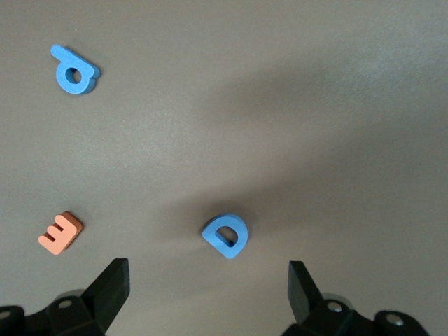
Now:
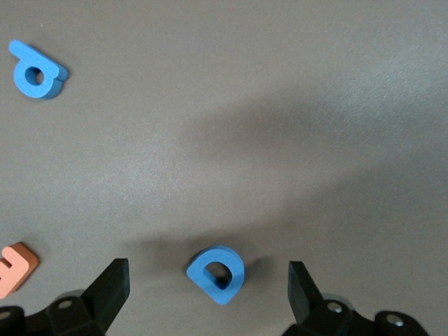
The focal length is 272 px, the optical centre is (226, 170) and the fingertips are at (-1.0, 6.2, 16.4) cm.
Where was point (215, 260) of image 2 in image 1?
[225, 224]
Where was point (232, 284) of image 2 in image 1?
[238, 243]
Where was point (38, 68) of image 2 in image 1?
[76, 68]
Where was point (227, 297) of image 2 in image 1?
[235, 253]
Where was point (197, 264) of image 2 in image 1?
[210, 228]
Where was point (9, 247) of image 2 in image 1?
[60, 215]
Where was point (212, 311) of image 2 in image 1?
[222, 264]
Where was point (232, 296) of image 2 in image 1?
[239, 251]
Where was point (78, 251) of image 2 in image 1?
[113, 218]
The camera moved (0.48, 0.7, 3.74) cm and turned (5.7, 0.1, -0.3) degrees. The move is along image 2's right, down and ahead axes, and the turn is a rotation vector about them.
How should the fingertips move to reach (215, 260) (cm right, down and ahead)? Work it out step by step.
In image 1: (225, 224)
Lens distortion: small
Without the rotation = (225, 224) rotated by (-5.7, -0.1, 0.3) degrees = (224, 253)
Shift in x = 224 - 215 = 9 px, too small to triangulate
Estimated depth ~ 15.9 cm
Right of the camera = (x - centre x) * depth / focal length = (215 - 226) * 15.9 / 272 = -0.6 cm
Down from the camera = (y - centre y) * depth / focal length = (260 - 170) * 15.9 / 272 = 5.3 cm
From the fingertips = (right, down, depth) - fingertips = (-0.6, 5.3, 15.9) - (-1.0, 6.2, 16.4) = (0.4, -0.9, -0.5) cm
Between the fingers? maybe
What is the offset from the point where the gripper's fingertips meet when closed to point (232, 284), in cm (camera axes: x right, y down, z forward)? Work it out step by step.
In image 1: (238, 243)
Lens distortion: small, but the parallax is too slight for a reliable depth
Estimated depth ~ 16.0 cm
Right of the camera = (x - centre x) * depth / focal length = (232 - 226) * 16.0 / 272 = 0.4 cm
Down from the camera = (y - centre y) * depth / focal length = (284 - 170) * 16.0 / 272 = 6.7 cm
From the fingertips = (right, down, depth) - fingertips = (0.4, 6.7, 16.0) - (-1.0, 6.2, 16.4) = (1.4, 0.5, -0.4) cm
Between the fingers? yes
